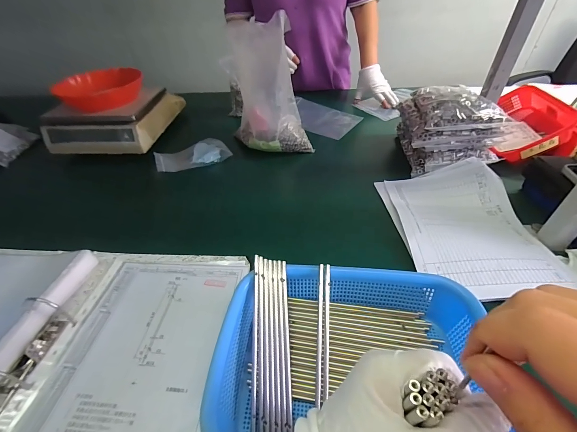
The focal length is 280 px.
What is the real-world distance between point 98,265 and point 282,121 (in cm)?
48.4

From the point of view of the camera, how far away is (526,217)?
0.505m

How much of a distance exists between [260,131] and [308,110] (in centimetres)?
24.0

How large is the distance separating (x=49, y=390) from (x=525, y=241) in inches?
27.02

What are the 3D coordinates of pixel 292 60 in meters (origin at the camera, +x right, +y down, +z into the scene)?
(0.011, -0.476, 0.850)

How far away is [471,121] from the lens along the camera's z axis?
51.8 cm

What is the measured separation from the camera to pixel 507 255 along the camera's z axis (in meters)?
0.425

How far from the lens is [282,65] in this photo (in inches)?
24.26

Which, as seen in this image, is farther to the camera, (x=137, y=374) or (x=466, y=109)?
(x=466, y=109)

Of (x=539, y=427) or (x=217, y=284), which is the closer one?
(x=539, y=427)

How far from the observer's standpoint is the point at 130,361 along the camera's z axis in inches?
13.52

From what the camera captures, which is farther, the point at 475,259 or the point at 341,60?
the point at 341,60

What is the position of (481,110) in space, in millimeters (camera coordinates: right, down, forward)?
(363, -200, 521)

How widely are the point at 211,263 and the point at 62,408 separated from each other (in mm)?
237

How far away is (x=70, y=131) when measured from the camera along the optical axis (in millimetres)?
654

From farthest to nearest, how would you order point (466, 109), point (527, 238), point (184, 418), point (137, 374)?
point (466, 109), point (527, 238), point (137, 374), point (184, 418)

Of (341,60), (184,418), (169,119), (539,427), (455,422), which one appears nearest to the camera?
(539,427)

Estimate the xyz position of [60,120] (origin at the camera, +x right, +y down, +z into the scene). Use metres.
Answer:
(-0.514, -0.216, 0.627)

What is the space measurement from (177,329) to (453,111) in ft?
1.993

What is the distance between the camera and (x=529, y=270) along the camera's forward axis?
39.8cm

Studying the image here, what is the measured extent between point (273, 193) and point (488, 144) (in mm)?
583

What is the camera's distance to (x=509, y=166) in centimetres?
59.5

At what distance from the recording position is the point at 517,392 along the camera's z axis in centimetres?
10.3
